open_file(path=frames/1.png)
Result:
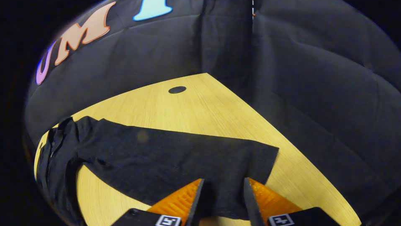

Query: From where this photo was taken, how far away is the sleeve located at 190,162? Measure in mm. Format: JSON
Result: {"estimate_mm": 166}
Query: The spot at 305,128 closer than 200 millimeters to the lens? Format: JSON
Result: {"estimate": false}
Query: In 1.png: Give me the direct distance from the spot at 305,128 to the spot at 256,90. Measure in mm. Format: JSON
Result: {"estimate_mm": 374}
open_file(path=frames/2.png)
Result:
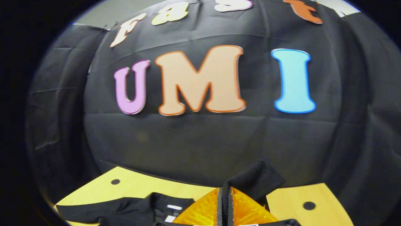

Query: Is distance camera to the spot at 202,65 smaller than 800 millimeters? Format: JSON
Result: {"estimate": true}
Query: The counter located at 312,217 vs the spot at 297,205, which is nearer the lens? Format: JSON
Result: {"estimate": "counter located at 312,217"}
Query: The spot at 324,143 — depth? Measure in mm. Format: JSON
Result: {"estimate_mm": 366}
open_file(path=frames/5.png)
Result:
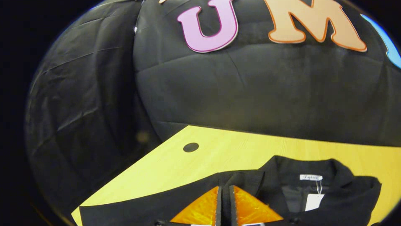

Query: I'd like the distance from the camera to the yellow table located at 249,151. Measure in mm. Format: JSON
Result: {"estimate_mm": 342}
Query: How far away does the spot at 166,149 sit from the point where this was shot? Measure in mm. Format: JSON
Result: {"estimate_mm": 425}
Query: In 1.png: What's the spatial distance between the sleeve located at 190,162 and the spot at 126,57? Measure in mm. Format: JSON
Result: {"estimate_mm": 531}
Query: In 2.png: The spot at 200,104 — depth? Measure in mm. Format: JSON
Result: {"estimate_mm": 508}
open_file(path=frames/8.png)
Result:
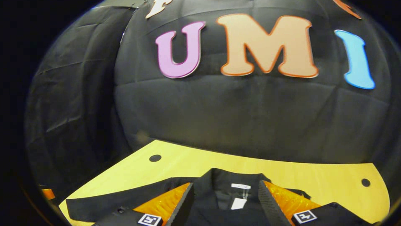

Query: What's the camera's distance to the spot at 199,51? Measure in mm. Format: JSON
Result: {"estimate_mm": 509}
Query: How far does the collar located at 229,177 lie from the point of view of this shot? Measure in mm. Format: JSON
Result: {"estimate_mm": 348}
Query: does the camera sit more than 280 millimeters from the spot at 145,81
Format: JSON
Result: {"estimate": true}
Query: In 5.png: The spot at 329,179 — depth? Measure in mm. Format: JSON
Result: {"estimate_mm": 154}
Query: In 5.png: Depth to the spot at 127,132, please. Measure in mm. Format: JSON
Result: {"estimate_mm": 829}
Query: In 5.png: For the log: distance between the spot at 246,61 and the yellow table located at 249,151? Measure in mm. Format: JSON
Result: {"estimate_mm": 317}
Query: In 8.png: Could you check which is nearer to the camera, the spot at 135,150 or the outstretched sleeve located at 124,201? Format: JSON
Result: {"estimate": "outstretched sleeve located at 124,201"}
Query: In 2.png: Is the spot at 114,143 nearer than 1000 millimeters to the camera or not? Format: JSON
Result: {"estimate": true}
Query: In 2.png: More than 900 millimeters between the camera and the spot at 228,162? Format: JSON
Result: {"estimate": false}
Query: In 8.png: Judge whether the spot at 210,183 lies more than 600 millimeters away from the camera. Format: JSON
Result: {"estimate": false}
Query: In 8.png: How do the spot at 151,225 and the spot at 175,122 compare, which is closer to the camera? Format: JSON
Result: {"estimate": "spot at 151,225"}
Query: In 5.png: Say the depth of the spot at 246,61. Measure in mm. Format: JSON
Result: {"estimate_mm": 404}
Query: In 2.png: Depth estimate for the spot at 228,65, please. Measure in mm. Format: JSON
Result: {"estimate_mm": 470}
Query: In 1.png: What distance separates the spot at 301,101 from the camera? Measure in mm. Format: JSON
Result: {"estimate_mm": 504}
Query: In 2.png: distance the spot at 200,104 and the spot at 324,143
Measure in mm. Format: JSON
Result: {"estimate_mm": 519}
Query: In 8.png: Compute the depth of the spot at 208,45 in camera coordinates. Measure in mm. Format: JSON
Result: {"estimate_mm": 489}
